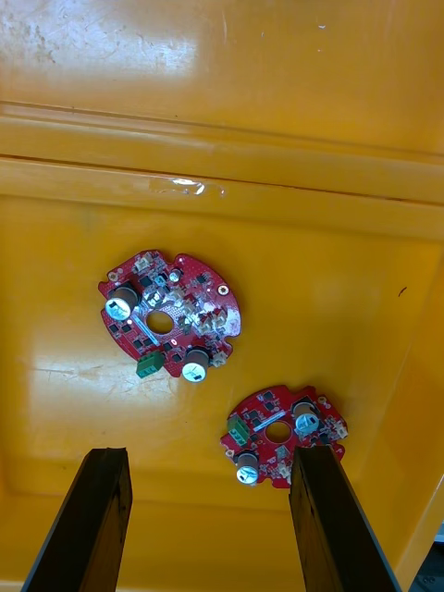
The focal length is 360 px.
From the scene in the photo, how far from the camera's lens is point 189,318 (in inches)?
9.14

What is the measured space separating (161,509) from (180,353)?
0.541 feet

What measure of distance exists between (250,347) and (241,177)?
0.136 m

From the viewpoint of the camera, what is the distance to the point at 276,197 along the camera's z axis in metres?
0.151

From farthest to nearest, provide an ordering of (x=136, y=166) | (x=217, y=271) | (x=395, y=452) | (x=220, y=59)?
1. (x=395, y=452)
2. (x=217, y=271)
3. (x=220, y=59)
4. (x=136, y=166)

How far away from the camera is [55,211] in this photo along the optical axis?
21.7 cm

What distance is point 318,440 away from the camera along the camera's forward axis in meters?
0.273

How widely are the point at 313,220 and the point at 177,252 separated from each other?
0.096 metres

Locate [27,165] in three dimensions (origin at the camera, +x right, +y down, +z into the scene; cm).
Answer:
(-7.6, -5.0, 14.6)

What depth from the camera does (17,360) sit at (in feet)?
0.852

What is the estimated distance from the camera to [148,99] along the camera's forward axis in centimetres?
19.4

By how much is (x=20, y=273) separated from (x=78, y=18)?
14.7 cm

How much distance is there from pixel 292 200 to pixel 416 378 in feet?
0.556

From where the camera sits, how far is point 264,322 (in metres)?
0.245

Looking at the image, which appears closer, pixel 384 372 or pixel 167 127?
pixel 167 127

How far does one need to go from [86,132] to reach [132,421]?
215 millimetres

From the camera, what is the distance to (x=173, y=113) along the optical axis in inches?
7.74

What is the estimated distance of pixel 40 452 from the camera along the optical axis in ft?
0.968

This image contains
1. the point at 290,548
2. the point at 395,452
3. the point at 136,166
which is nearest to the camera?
the point at 136,166

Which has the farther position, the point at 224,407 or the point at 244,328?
the point at 224,407

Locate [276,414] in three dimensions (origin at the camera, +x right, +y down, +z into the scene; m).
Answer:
(0.047, 0.095, 0.269)

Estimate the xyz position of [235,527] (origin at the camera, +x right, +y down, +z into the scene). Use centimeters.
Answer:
(1.9, 20.6, 30.8)
